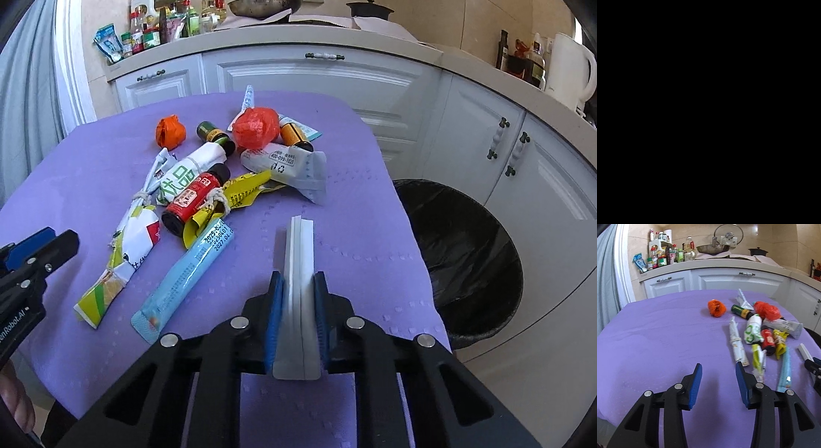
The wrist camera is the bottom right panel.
The orange wad @ 716,308 width?

0.042 m

Checking: how far is the orange wad @ 716,308 from my camera right now?

0.261 m

Tell me how far it is between the orange wad @ 716,308 and the purple tablecloth @ 648,336.

0.185 m

